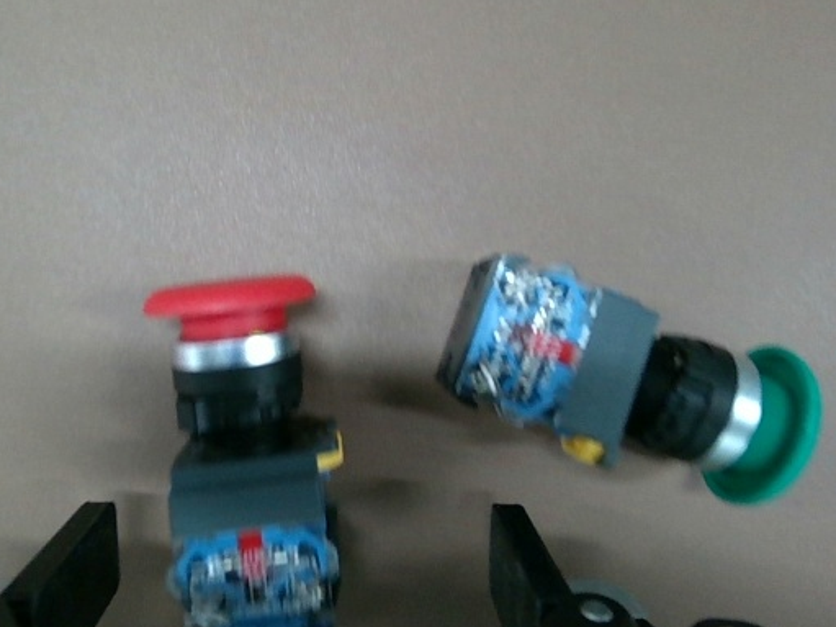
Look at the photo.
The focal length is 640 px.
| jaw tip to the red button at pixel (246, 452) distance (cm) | 3.6 |
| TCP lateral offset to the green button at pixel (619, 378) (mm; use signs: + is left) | -73 |
